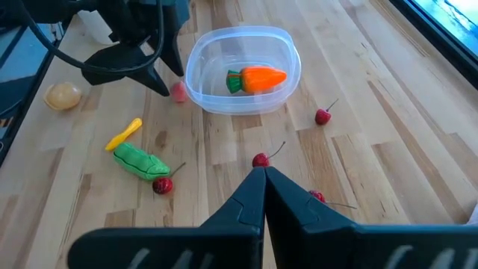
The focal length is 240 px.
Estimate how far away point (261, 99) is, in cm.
34.4
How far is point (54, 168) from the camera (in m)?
0.36
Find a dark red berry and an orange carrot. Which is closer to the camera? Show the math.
Dark red berry: pixel (162, 185), depth ≈ 31.2 cm
Orange carrot: pixel (258, 78), depth ≈ 37.8 cm
Comparison: 31.2 < 37.8
Closer: dark red berry
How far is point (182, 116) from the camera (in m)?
0.40
